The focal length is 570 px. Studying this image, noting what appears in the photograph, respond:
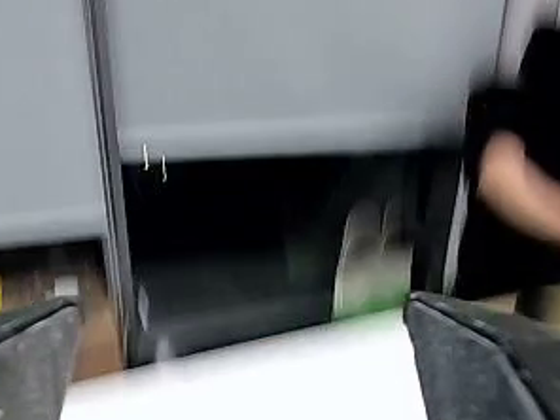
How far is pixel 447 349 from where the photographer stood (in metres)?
0.08

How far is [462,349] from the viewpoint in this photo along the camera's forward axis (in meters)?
0.08

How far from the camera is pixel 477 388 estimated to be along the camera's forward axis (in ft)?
0.24

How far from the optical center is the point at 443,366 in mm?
85

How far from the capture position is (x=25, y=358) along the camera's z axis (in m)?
0.08

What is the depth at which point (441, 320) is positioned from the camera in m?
0.09

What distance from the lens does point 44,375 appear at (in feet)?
0.27
